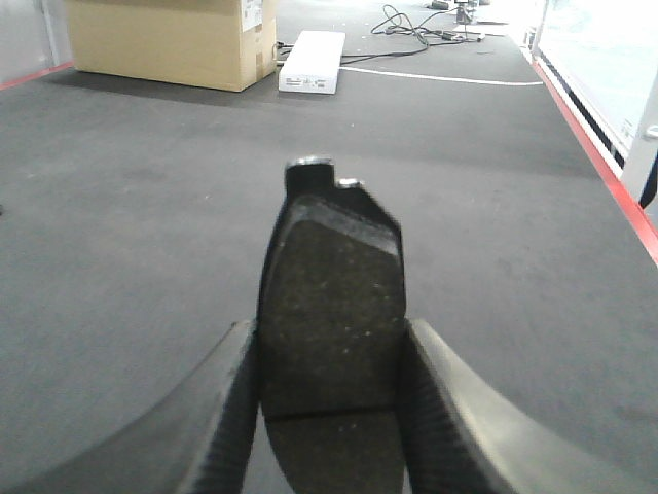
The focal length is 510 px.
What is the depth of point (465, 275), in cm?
60.3
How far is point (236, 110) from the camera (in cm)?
110.3
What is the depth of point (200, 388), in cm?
9.2
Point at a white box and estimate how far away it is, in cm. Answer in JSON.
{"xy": [311, 62], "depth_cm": 132.4}
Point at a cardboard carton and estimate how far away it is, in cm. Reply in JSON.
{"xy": [170, 42], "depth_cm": 120.1}
